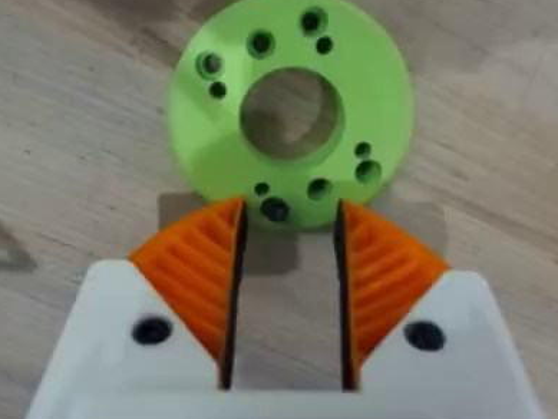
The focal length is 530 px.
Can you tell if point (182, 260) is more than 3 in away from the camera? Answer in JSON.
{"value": true}
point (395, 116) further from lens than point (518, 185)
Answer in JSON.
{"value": false}
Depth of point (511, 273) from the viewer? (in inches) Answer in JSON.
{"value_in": 9.3}
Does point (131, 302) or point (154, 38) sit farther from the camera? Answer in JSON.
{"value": "point (154, 38)"}
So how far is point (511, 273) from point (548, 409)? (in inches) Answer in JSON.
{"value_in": 3.1}
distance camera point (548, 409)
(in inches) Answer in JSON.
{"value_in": 10.2}
